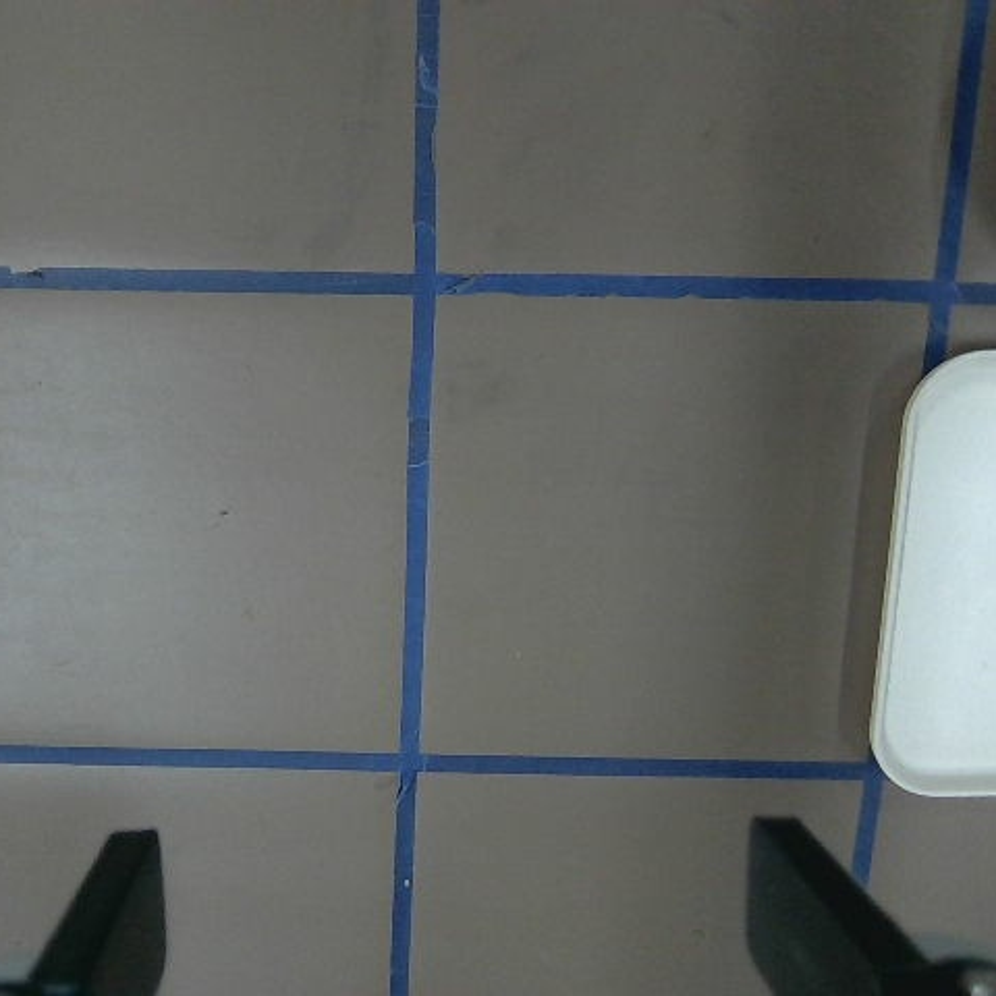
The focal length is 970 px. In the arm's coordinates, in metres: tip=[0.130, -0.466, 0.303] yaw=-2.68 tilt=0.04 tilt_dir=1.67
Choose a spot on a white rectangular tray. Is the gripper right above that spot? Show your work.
White rectangular tray: at (963, 579)
Spot straight below the gripper: (412, 522)
Offset right in the picture ≈ 0.268 m
Offset up in the picture ≈ -0.034 m
Picture right, in the arm's axes = (cos(yaw), sin(yaw)) = (cos(-2.68), sin(-2.68)) = (-0.895, -0.445)
Picture up, in the arm's axes = (-sin(yaw), cos(yaw)) = (0.445, -0.895)
Move = offset right × picture right + offset up × picture up = 0.268 × (-0.895, -0.445) + (-0.034) × (0.445, -0.895) = (-0.255, -0.089) m
Target = tip + move = (0.130, -0.466) + (-0.255, -0.089) = (-0.125, -0.555) m
Length of the move = √((-0.255)² + (-0.089)²) = 0.270 m
Lined up (within 0.02 m)? 0.270 ≥ 0.02, so no
